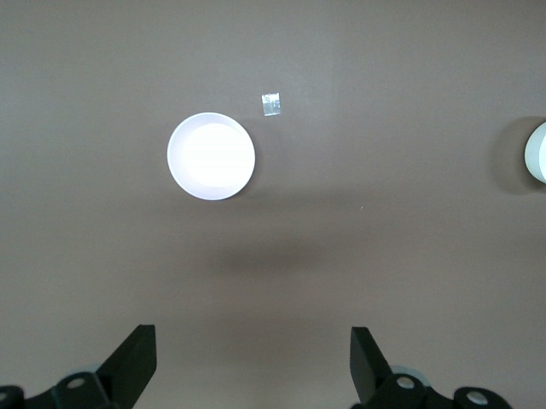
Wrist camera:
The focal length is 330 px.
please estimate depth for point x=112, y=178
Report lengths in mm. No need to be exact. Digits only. 498
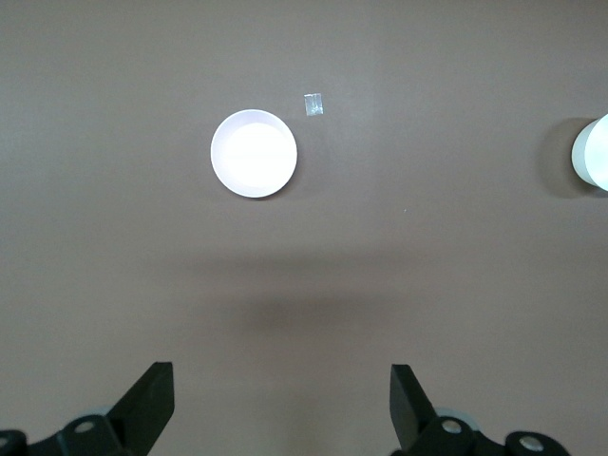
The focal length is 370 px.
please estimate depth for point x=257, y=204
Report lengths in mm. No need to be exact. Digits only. 560
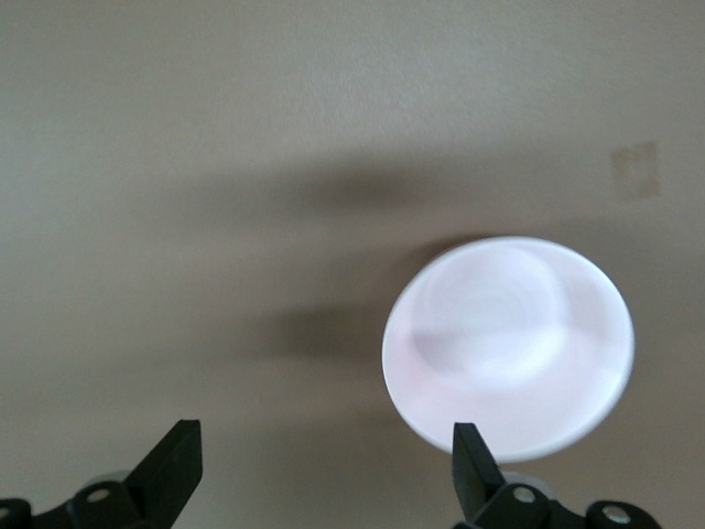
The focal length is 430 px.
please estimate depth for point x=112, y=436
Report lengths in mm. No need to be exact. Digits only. 289
